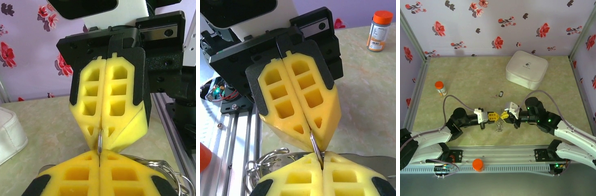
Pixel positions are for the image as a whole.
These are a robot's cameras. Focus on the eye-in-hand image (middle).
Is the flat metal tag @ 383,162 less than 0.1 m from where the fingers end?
no
